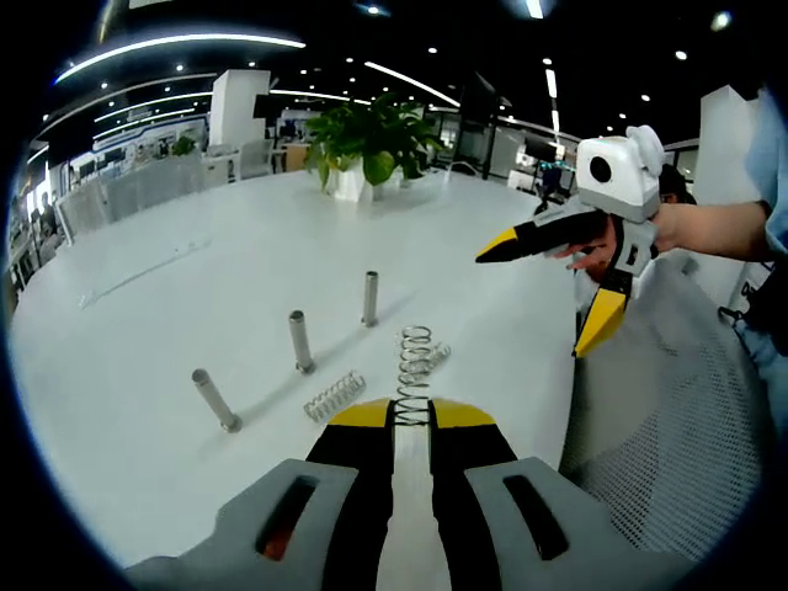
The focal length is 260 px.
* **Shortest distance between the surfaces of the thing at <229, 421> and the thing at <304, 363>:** 68 mm
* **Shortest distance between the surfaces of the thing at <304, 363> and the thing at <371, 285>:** 70 mm
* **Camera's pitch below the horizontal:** 34°
